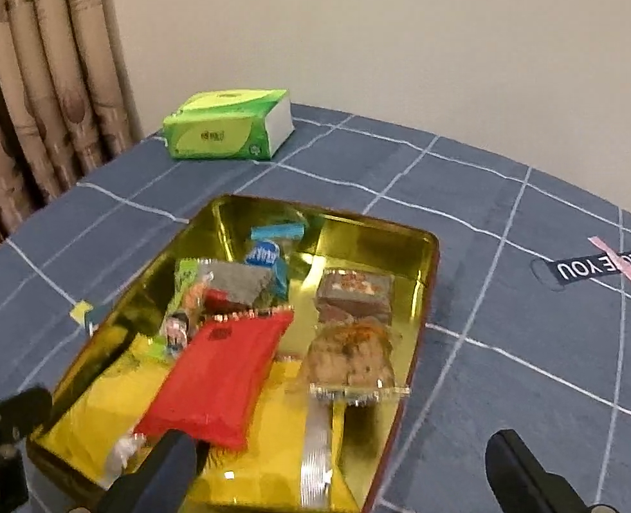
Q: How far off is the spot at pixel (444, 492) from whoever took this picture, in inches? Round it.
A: 7
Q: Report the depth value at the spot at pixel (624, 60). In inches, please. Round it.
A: 12
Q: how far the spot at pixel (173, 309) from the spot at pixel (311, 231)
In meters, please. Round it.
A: 0.12
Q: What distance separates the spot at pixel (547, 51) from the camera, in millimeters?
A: 355
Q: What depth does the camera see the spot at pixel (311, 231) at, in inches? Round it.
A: 12
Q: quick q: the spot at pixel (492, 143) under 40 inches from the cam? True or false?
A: true
